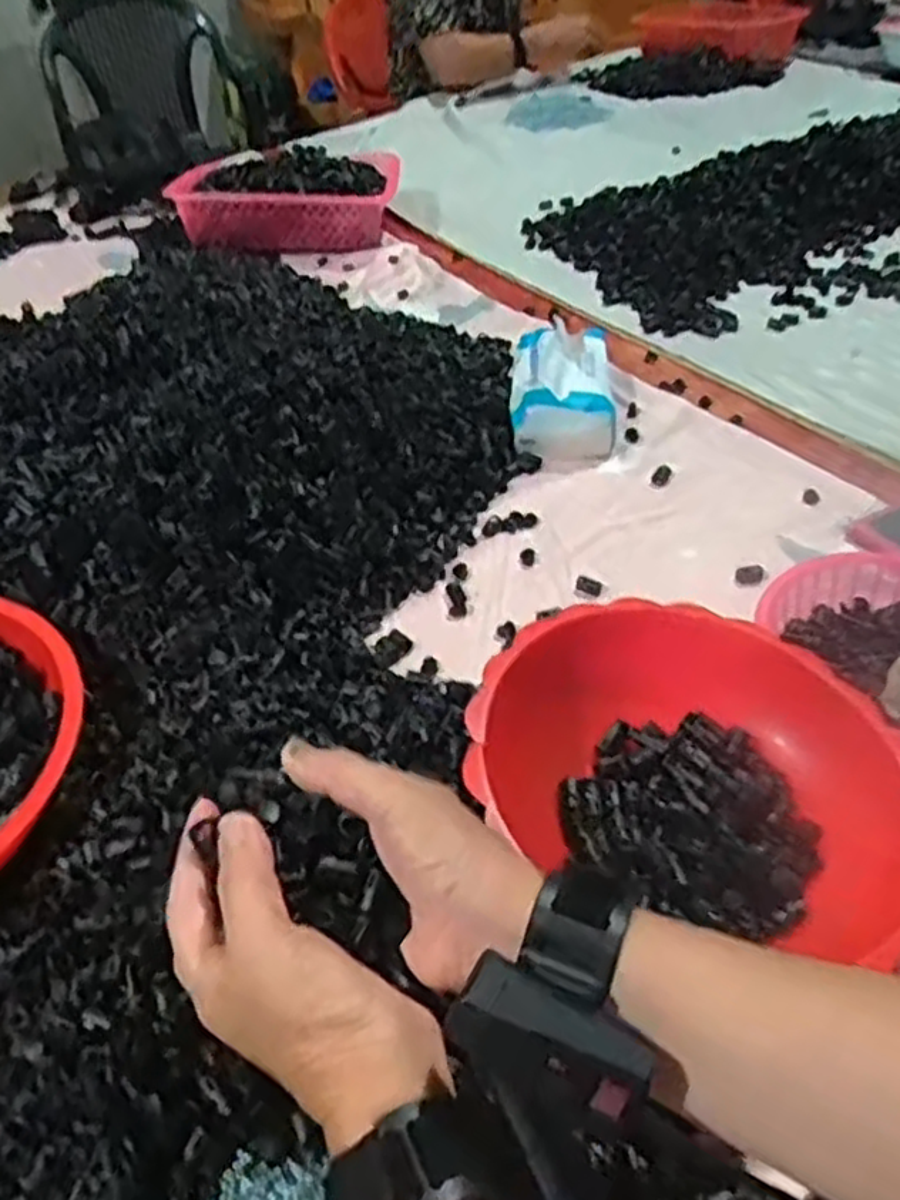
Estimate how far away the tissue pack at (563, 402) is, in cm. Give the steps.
Edge pixels: (561, 320), (561, 466)
Physical size ≈ 13.8 cm
Apparent size = 466 - 320 = 146 px
Focal length ≈ 910 px
Depth = focal length * physical size / apparent size = 910 * 13.8 / 146 = 86.0 cm
